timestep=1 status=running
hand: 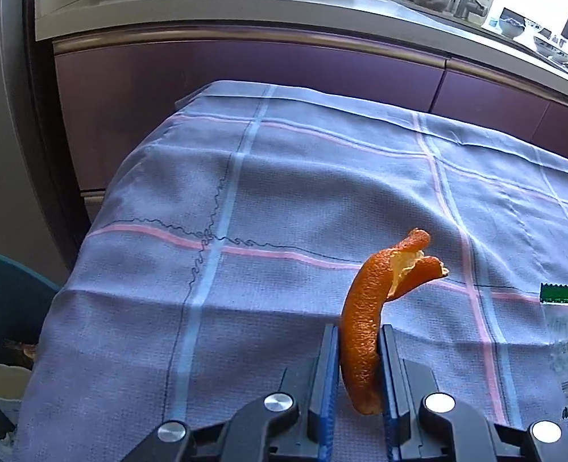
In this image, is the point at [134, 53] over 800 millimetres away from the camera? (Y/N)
N
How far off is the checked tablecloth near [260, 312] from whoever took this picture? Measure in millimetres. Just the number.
167
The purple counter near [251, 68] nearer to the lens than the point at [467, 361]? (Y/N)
N
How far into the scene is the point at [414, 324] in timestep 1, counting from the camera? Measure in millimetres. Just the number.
179
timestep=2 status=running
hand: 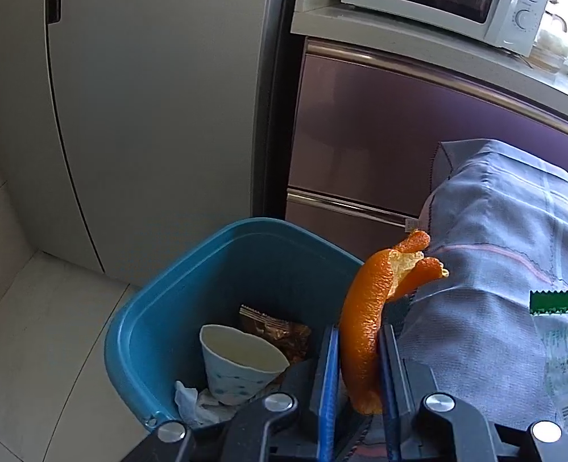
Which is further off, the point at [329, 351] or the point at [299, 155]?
point at [299, 155]
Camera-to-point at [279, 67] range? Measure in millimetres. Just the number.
576
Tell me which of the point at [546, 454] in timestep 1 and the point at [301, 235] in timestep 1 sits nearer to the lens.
point at [546, 454] in timestep 1
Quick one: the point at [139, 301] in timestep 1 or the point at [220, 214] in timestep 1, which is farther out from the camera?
point at [220, 214] in timestep 1
